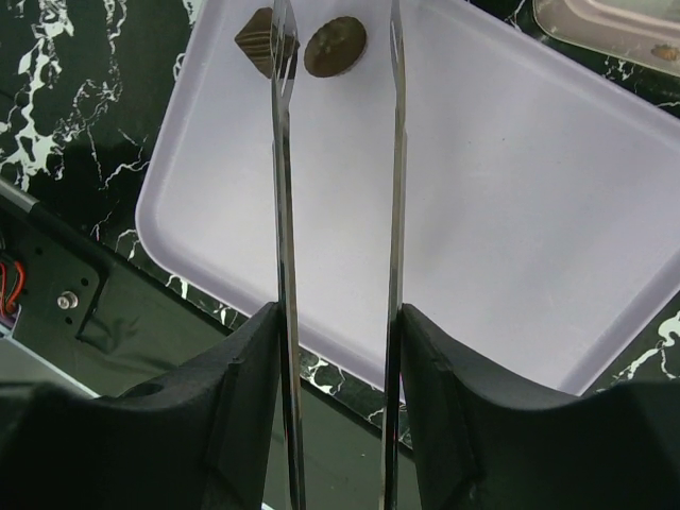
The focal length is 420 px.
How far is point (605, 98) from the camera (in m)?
0.21
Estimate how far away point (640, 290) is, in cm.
24.3
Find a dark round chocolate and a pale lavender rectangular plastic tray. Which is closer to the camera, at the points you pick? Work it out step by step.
Dark round chocolate: pixel (336, 47), depth ≈ 21.2 cm
Pale lavender rectangular plastic tray: pixel (544, 204), depth ≈ 23.7 cm
Depths: 21.2 < 23.7
Answer: dark round chocolate
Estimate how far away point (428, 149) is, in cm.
23.9
